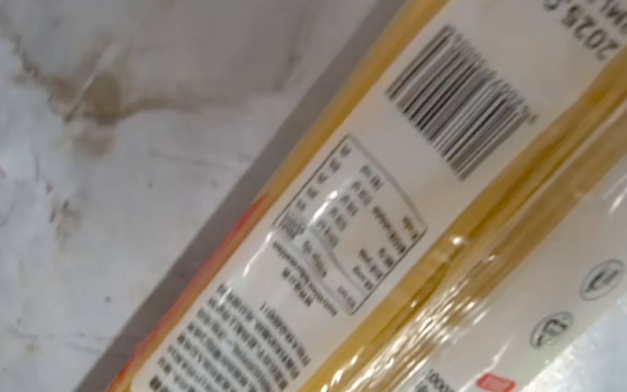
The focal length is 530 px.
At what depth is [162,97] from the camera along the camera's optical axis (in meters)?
0.16

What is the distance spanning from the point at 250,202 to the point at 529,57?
87 millimetres

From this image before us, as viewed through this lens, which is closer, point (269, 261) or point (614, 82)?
point (614, 82)

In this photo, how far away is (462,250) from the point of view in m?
0.12

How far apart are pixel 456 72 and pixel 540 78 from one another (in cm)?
1.8

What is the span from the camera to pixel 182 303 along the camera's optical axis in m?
0.15

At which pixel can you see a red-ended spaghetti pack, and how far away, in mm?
(488, 171), 112 mm

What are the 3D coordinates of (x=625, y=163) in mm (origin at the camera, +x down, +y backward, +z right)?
(-7, -99, 64)

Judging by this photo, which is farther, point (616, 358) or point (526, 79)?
point (616, 358)

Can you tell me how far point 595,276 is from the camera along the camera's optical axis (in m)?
0.11

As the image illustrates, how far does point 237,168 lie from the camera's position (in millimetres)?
158

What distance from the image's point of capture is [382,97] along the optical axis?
12.1 cm

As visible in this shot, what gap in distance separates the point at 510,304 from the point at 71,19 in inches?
5.35

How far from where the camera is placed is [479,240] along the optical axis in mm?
114

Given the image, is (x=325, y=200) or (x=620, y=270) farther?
(x=325, y=200)

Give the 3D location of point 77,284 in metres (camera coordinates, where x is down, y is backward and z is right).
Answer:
(0.026, -0.181, -0.071)

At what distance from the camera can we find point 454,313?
0.389ft

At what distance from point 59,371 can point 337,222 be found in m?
0.12
